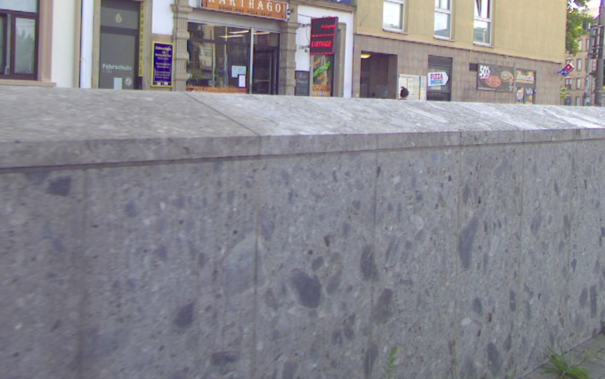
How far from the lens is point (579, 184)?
12.5 feet

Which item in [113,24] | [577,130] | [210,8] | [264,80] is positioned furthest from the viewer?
[264,80]

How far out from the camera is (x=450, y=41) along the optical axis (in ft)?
76.7

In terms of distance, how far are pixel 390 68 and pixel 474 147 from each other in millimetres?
19172

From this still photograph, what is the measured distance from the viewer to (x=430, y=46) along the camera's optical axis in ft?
74.2

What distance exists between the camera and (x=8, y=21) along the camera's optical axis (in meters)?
12.3

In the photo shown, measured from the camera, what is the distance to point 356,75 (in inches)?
783

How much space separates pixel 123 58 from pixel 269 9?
175 inches

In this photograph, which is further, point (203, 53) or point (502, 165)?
point (203, 53)

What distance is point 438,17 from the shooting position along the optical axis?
75.6 ft

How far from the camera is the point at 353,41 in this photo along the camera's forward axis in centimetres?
1961

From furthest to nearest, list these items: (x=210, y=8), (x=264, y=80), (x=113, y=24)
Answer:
(x=264, y=80), (x=210, y=8), (x=113, y=24)

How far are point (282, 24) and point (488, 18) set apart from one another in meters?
11.3

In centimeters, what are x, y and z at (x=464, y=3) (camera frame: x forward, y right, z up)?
(2378, 595, 661)

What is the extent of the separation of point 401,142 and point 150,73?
12806 mm

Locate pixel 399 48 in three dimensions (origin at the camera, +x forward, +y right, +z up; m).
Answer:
(21.28, 3.20, 4.53)

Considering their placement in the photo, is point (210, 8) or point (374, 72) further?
point (374, 72)

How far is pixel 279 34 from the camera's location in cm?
1774

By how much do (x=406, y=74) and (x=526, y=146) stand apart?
18.9m

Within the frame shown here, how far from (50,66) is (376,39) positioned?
11019 mm

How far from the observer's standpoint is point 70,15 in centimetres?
1283

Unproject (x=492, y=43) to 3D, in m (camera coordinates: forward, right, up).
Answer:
(25.58, 7.43, 5.55)

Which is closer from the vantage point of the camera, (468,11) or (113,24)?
(113,24)
